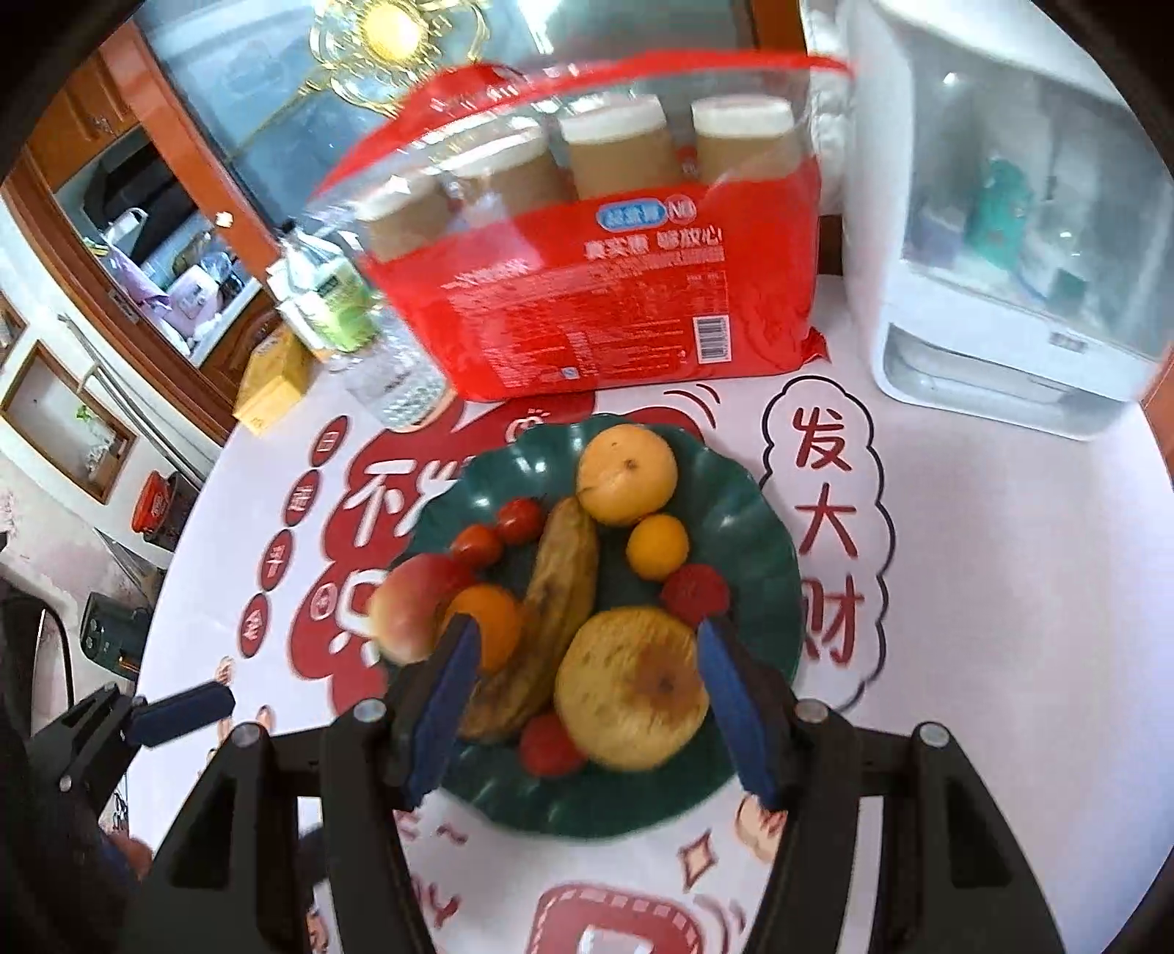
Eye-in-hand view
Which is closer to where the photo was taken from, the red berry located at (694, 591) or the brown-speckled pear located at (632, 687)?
brown-speckled pear
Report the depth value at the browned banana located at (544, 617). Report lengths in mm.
209
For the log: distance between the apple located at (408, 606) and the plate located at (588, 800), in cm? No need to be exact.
13
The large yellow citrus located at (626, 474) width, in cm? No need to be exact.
6
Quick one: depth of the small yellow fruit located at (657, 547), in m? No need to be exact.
0.22
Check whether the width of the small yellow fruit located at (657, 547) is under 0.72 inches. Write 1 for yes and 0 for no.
0
